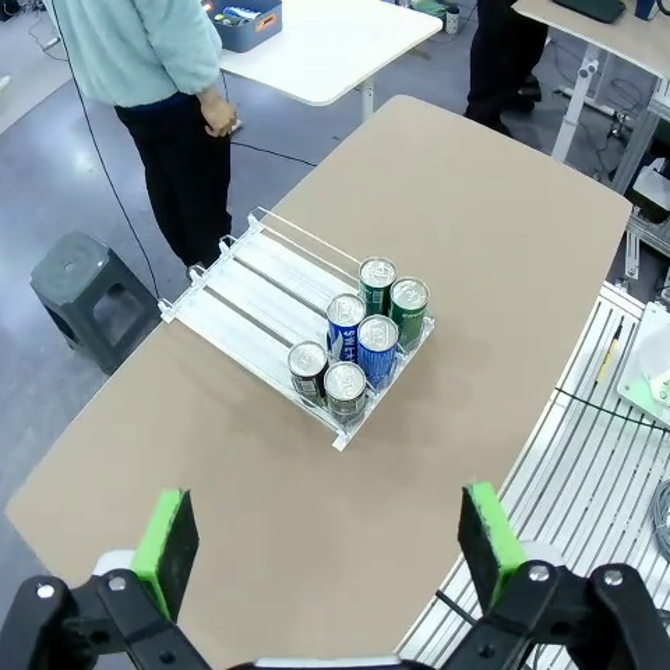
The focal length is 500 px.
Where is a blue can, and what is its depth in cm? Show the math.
Pixel: (377, 334)
Opposite edges: (357, 351), (395, 355)
Span in pixels = √((395 - 357)² + (355 - 351)²) = 38 px
Physical span ≈ 4.8 cm
Depth = focal length · physical span / span in pixels = 500 · 4.8 / 38 = 63.2 cm
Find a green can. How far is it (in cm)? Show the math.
Pixel: (408, 296)
Opposite edges: (390, 312), (423, 314)
Span in pixels = √((423 - 390)² + (314 - 312)²) = 33 px
Physical span ≈ 4.5 cm
Depth = focal length · physical span / span in pixels = 500 · 4.5 / 33 = 68.2 cm
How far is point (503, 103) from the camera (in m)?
2.058
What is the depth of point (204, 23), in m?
0.906
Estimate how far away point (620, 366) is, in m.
0.878
